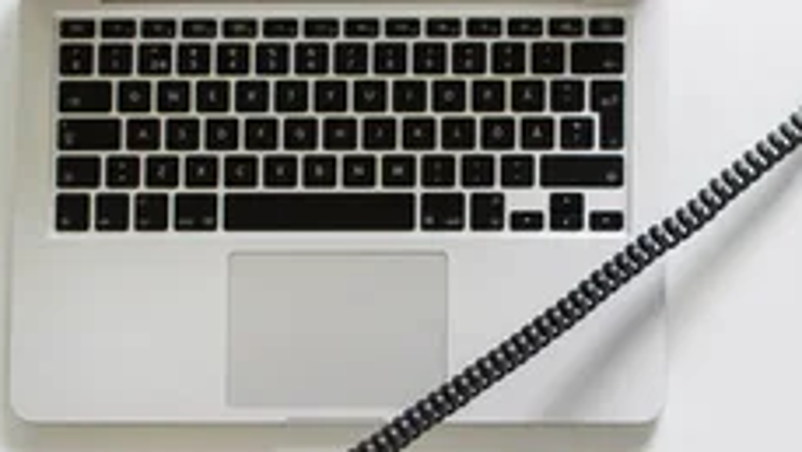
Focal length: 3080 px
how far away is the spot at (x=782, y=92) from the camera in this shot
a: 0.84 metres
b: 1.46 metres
b
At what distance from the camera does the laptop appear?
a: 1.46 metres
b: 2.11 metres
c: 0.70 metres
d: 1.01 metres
a
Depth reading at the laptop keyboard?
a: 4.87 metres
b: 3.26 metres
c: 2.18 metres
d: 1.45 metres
d
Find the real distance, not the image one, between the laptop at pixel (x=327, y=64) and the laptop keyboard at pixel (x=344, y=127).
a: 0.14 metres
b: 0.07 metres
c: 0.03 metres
c
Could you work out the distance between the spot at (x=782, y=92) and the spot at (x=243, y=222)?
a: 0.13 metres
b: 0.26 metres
b
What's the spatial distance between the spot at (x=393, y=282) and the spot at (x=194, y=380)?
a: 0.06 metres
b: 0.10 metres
b
